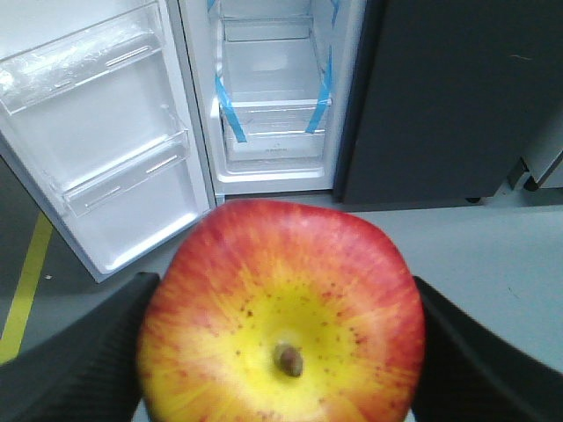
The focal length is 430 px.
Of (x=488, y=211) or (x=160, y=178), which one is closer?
(x=160, y=178)

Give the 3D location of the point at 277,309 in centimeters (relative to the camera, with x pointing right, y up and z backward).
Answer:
(0.0, -2.3, -8.9)

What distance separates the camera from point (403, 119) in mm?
1037

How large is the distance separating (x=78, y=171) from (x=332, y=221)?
874 millimetres

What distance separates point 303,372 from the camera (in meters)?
0.091

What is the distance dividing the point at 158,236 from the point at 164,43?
59.7 centimetres

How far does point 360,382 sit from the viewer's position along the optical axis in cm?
9.1

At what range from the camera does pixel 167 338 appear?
0.085m

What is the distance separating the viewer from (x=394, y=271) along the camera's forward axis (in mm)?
96

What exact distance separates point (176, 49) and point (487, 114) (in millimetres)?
733

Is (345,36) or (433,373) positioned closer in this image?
(433,373)

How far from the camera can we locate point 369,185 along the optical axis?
1.243 metres

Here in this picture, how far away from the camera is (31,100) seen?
63.5 cm

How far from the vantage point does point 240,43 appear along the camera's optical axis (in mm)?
1336

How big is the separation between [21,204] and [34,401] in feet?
5.087

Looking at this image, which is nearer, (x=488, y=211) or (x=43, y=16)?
(x=43, y=16)

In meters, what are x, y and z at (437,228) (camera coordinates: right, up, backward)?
(0.477, -0.095, -1.314)

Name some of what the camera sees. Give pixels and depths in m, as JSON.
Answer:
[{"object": "apple", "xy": [281, 313], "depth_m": 0.089}]
